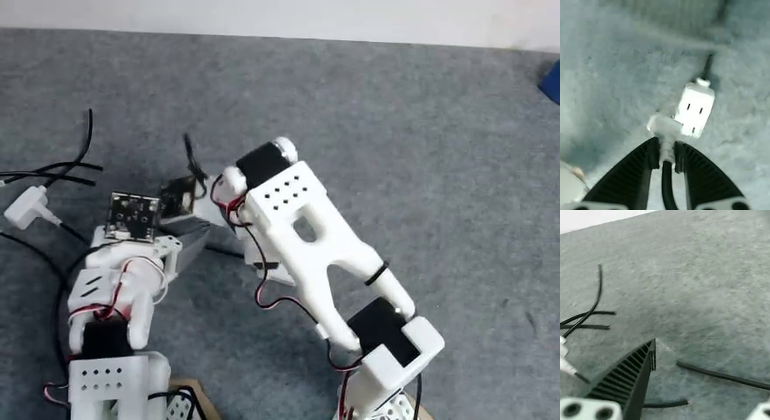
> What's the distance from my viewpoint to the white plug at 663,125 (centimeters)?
13.6 centimetres.
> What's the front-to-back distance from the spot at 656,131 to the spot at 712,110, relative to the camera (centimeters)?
6.6 centimetres.
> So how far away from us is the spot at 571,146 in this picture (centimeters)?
24.0 centimetres.
